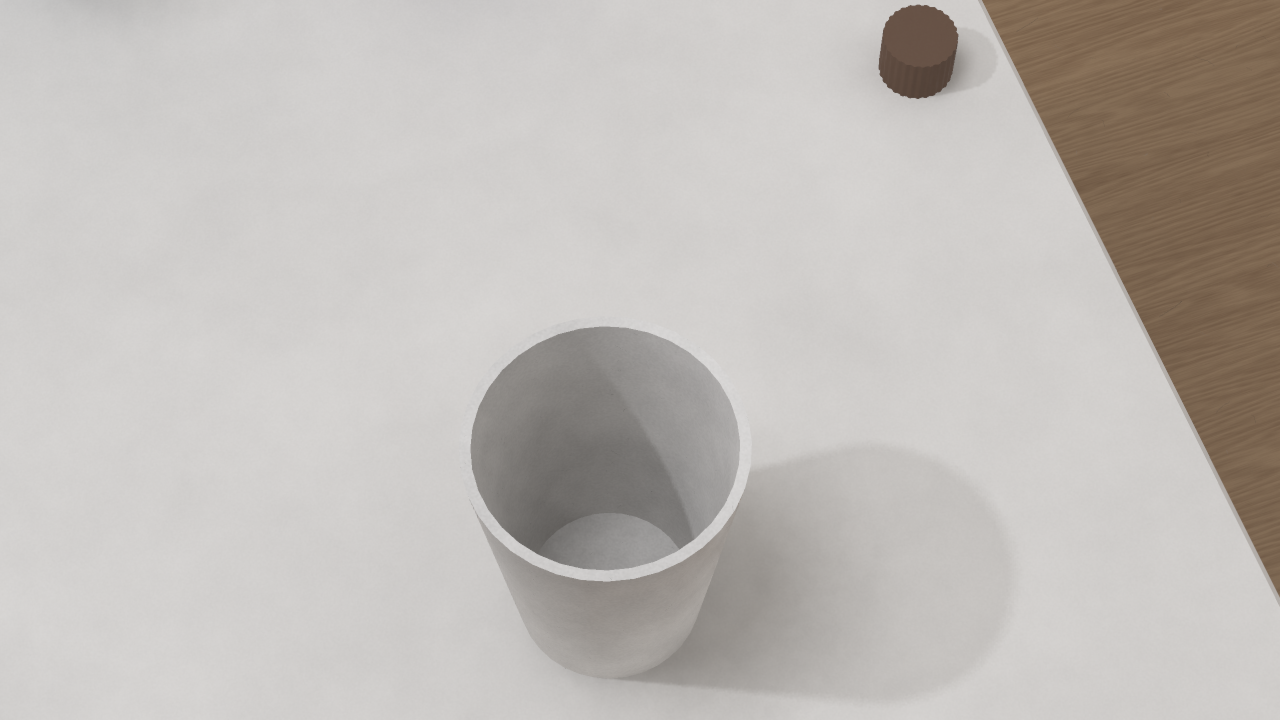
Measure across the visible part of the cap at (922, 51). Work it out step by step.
True size ~ 2.3 cm
Edge pixels: (881, 46), (954, 56)
Size in pixels = sqrt((954 - 881)**2 + (56 - 46)**2) = 74 px
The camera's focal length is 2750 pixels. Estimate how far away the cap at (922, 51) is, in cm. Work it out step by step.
Distance = focal length * true size / size in pixels = 2750 * 2.3 / 74 = 85.5 cm
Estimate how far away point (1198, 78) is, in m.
1.673
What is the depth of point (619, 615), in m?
0.718
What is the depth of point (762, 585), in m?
0.793
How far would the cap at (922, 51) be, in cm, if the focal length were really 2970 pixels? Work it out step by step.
Distance = focal length * true size / size in pixels = 2970 * 2.3 / 74 = 92.3 cm
